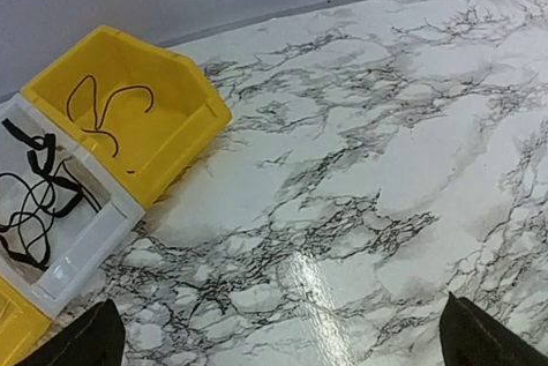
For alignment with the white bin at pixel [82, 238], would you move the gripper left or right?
Left, no doubt.
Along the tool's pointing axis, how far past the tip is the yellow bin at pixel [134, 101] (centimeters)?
32.4 centimeters in the pointing direction.
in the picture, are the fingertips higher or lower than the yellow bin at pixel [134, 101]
The fingertips are lower in the picture.
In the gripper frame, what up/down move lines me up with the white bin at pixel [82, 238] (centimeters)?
It's 10.5 centimeters down in the gripper's frame.
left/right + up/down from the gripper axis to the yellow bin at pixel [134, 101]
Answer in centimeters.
It's 16.2 centimeters left and 6.0 centimeters down.
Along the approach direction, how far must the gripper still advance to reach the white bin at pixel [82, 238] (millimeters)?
145 millimeters in the pointing direction.
